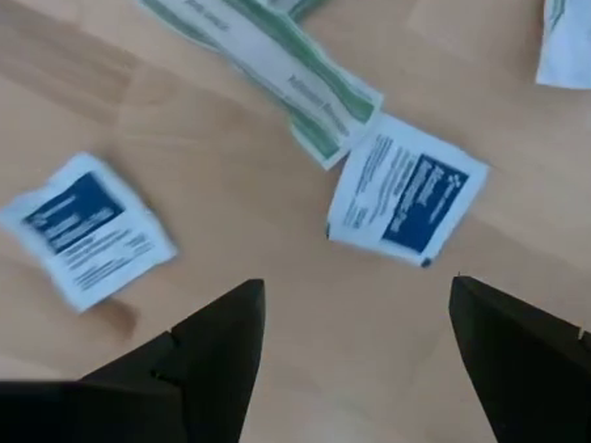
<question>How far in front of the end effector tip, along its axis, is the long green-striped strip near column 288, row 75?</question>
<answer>I'd say 4.8 centimeters.</answer>
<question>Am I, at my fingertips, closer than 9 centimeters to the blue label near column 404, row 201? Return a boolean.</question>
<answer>true</answer>
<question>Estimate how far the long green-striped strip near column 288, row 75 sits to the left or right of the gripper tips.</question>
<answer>Maybe 2.1 centimeters to the left.</answer>
